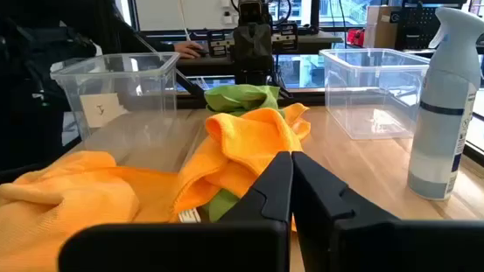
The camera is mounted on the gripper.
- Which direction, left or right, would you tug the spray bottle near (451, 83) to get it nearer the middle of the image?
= left
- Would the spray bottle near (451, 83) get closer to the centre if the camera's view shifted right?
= yes
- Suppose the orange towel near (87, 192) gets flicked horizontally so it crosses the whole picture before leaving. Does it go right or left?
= right
